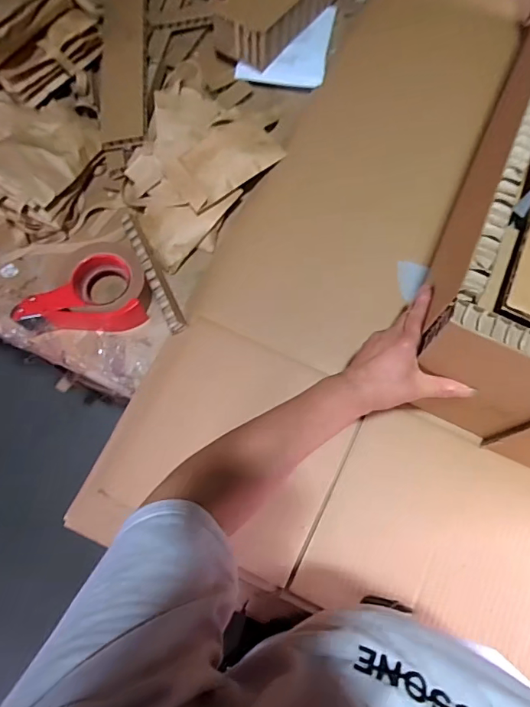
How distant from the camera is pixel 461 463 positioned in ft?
1.935

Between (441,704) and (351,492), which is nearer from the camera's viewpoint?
(441,704)

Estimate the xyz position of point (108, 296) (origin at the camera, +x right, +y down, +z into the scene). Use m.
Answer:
(-0.236, -0.087, 0.734)

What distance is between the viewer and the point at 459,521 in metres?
0.574

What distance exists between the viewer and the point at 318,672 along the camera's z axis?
0.240 meters

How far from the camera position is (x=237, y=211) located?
0.764 metres

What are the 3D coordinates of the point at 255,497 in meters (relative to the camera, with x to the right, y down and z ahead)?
(-0.007, 0.122, 0.401)

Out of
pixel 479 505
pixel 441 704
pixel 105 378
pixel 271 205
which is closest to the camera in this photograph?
pixel 441 704

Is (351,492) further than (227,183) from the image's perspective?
No

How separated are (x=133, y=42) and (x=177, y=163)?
0.263 metres

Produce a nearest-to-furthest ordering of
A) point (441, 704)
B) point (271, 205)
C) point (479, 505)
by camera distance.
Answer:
1. point (441, 704)
2. point (479, 505)
3. point (271, 205)

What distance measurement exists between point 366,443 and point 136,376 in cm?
34.0

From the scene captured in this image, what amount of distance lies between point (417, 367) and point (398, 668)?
296 millimetres

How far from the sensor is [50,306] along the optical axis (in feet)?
2.323

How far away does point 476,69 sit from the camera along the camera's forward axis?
82.3 centimetres

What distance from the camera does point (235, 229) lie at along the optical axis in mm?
763

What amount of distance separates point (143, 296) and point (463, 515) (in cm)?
52.9

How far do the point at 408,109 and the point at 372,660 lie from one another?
862mm

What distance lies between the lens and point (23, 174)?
725mm

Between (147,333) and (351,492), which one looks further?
(147,333)

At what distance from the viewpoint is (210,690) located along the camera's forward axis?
22.7 centimetres

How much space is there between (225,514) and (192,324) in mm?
325

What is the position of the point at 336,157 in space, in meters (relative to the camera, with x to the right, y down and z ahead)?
(0.126, -0.344, 0.808)
